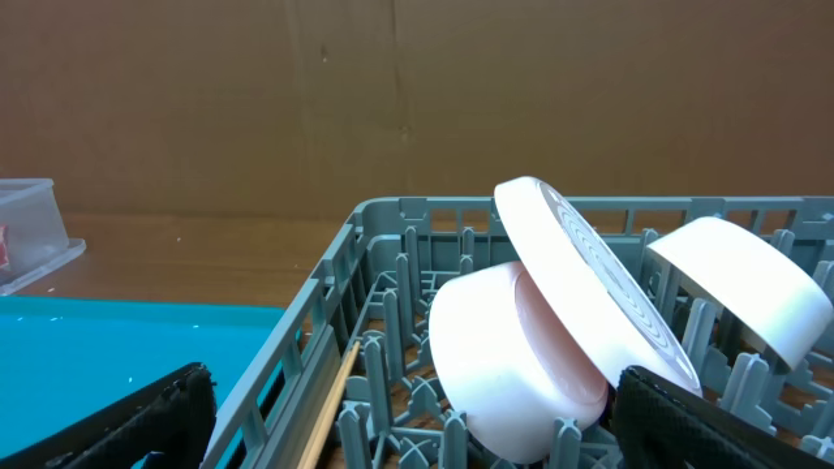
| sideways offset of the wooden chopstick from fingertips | Left by 0.062 meters. |
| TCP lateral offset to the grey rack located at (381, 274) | Left by 0.036 meters. |
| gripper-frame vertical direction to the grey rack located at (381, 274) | Down. |
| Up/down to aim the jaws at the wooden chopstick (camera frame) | Down. |
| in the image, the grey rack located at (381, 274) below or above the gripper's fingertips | Above. |
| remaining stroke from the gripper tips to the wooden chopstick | 0.112 meters. |
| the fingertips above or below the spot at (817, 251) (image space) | Below. |
